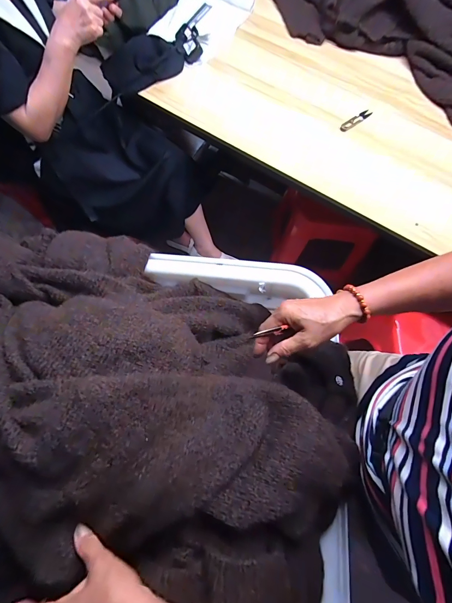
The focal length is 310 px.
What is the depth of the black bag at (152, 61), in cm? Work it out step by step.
Edge pixels: (105, 79), (200, 36)
True size: about 27.7 cm
Size in the image = sqrt((200 - 105)^2 + (79 - 36)^2) = 104 px
Depth = focal length * true size / size in the image = 310 * 27.7 / 104 = 82.6 cm
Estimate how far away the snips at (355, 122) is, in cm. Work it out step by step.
Edge pixels: (340, 130), (371, 111)
True size: about 9.4 cm
Size in the image = sqrt((371 - 340)^2 + (130 - 111)^2) = 36 px
Depth = focal length * true size / size in the image = 310 * 9.4 / 36 = 80.9 cm
